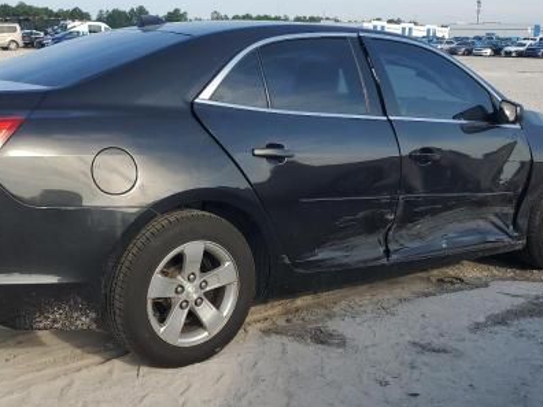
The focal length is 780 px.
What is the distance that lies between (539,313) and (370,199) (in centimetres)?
122

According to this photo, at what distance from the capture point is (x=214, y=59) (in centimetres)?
373

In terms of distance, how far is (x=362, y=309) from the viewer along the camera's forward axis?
445 cm

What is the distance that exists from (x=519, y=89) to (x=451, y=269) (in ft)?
62.5

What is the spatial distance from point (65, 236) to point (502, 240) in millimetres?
2865

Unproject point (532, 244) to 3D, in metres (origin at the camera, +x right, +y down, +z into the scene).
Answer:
(1.68, 0.26, 5.13)

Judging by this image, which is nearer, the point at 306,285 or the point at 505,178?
the point at 306,285

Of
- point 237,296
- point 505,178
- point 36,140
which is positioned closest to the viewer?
point 36,140

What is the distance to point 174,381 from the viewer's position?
3488mm

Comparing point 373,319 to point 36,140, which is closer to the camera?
point 36,140

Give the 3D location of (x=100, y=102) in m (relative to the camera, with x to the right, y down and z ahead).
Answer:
(-0.74, -0.44, 3.34)

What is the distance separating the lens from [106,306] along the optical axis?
3386mm

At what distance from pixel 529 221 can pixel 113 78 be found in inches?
116

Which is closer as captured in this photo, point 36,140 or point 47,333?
point 36,140

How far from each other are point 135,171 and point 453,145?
2033mm

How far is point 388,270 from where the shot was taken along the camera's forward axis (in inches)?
170

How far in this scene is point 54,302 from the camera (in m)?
3.26

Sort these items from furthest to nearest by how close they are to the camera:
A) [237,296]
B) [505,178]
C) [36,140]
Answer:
1. [505,178]
2. [237,296]
3. [36,140]

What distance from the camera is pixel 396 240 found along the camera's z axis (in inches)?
170

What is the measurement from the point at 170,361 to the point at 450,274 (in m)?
2.30

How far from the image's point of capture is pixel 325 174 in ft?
12.9

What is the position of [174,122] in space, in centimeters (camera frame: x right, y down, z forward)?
(-43, -36, 347)

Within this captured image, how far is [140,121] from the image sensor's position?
337cm
